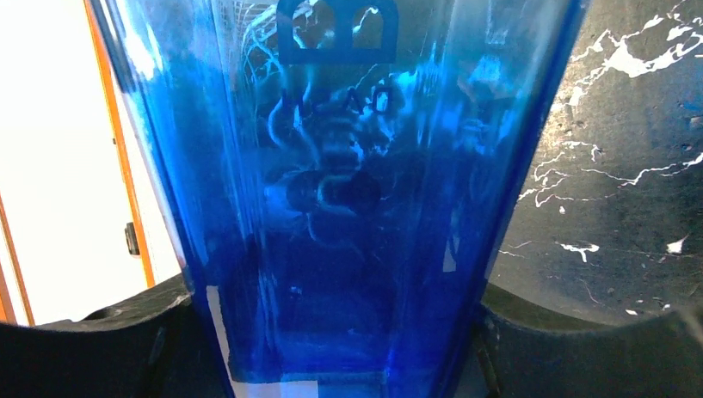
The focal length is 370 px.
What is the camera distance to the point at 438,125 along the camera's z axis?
6.9cm

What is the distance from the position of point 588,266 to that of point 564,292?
0.065 feet

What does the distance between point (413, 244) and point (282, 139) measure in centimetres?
3.4

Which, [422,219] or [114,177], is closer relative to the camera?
[422,219]

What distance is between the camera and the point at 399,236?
0.077m

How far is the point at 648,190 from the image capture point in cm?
14.7

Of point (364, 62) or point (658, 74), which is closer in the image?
point (364, 62)

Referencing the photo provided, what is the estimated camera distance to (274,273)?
8.0 centimetres

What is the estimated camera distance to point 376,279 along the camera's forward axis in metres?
0.082

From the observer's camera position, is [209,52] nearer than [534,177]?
Yes

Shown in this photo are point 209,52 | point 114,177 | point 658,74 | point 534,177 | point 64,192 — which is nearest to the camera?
point 209,52

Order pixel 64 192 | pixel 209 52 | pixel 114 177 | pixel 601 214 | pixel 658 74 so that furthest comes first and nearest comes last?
1. pixel 64 192
2. pixel 114 177
3. pixel 601 214
4. pixel 658 74
5. pixel 209 52

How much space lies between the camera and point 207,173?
0.228ft

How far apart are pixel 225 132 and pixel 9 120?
646 mm

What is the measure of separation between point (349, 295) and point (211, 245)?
0.032 metres

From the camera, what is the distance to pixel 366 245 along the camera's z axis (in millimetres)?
78

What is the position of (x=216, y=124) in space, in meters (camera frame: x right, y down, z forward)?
(-0.024, -0.013, 0.066)

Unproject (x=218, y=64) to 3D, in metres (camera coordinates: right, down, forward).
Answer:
(-0.022, -0.022, 0.061)

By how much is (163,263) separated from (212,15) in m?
0.423

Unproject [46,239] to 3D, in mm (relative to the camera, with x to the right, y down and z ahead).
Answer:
(-448, 59, 526)

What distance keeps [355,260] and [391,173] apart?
2.0 cm

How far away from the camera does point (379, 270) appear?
8.1 centimetres

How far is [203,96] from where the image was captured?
0.207 ft
